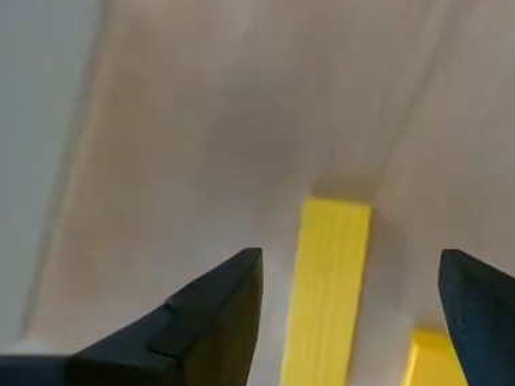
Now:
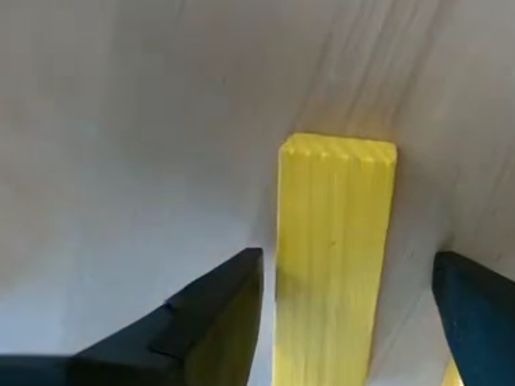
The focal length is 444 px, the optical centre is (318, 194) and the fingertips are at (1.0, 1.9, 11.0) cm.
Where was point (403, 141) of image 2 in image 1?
[376, 204]
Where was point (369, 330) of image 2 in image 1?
[350, 337]
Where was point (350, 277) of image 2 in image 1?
[340, 295]
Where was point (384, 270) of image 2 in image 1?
[362, 292]
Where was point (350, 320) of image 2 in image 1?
[340, 322]
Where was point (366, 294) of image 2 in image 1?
[349, 309]
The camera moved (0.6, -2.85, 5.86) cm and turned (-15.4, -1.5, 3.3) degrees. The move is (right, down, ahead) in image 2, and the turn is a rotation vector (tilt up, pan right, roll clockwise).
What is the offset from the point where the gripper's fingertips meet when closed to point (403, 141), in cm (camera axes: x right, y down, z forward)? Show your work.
In image 1: (376, 204)
Lens distortion: small
Without the rotation = (376, 204) rotated by (15.4, 1.5, -3.3) degrees = (387, 78)
Shift in y = 78 - 141 = -63 px
Pixels from centre = 78 - 194 = -116 px
Depth = (focal length * move down - pixels from centre * move ahead) / shift = (444 * (-2.85) - (-116) * 5.86) / (-63) = (-1265.4 - (-679.76)) / (-63) = -585.64 / (-63) = 9.3 cm
Right of the camera = (x - centre x) * depth / focal length = (403 - 318) * 9.3 / 444 = 1.8 cm
Down from the camera = (y - centre y) * depth / focal length = (141 - 194) * 9.3 / 444 = -1.1 cm
Offset = (right, down, depth) - fingertips = (1.8, -1.1, 9.3) - (1.0, 1.9, 11.0) = (0.8, -3.0, -1.7) cm
Between the fingers? no
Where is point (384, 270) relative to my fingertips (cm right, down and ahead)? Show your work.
In image 1: (362, 292)
Lens distortion: small
Without the rotation = (362, 292) rotated by (15.4, 1.5, -3.3) degrees = (375, 168)
Shift in y = 168 - 270 = -102 px
Pixels from centre = 168 - 194 = -26 px
Depth = (focal length * move down - pixels from centre * move ahead) / shift = (444 * (-2.85) - (-26) * 5.86) / (-102) = (-1265.4 - (-152.36)) / (-102) = -1113.04 / (-102) = 10.9 cm
Right of the camera = (x - centre x) * depth / focal length = (384 - 318) * 10.9 / 444 = 1.6 cm
Down from the camera = (y - centre y) * depth / focal length = (270 - 194) * 10.9 / 444 = 1.9 cm
Offset = (right, down, depth) - fingertips = (1.6, 1.9, 10.9) - (1.0, 1.9, 11.0) = (0.6, 0.0, -0.1) cm
Between the fingers? yes
